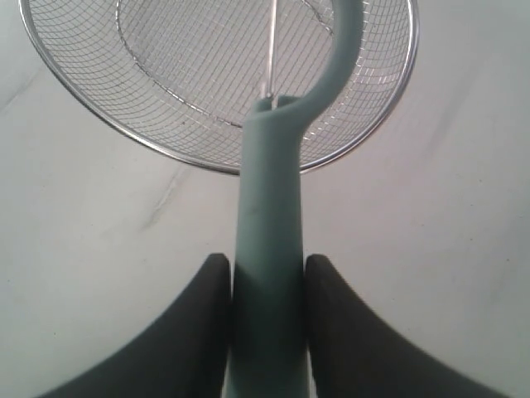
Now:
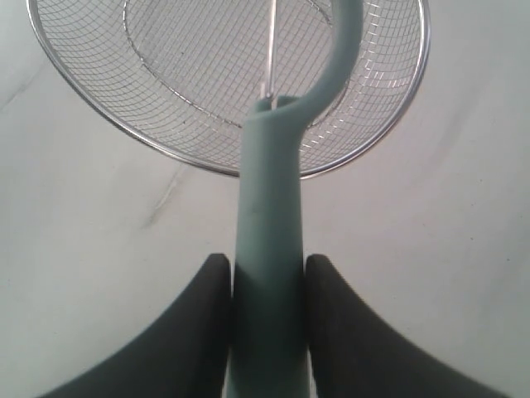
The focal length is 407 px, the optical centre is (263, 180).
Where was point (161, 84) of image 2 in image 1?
[154, 82]
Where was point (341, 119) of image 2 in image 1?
[333, 116]
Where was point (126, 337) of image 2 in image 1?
[126, 337]
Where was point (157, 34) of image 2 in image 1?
[150, 33]
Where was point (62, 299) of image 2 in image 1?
[62, 301]
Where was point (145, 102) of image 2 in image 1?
[138, 100]
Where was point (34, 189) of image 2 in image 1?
[30, 192]
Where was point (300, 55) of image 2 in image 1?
[294, 52]
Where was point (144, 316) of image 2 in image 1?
[144, 316]
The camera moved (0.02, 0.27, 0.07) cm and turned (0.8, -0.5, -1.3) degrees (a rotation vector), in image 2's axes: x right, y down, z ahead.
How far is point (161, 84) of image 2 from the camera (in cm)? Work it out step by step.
Match in image 1: (154, 82)
Lens distortion: small
Corrected for the turn = (154, 82) rotated by (-0.8, 0.5, 1.3) degrees = (160, 86)
Parallax in y = 86 − 84 = 2 px, too small to triangulate
Depth by eye ≈ 34.9 cm
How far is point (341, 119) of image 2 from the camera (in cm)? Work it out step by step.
Match in image 1: (333, 116)
Lens distortion: small
Corrected for the turn = (333, 116) rotated by (-0.8, 0.5, 1.3) degrees = (338, 123)
Parallax in y = 123 − 119 = 4 px, too small to triangulate
Depth by eye ≈ 29.9 cm
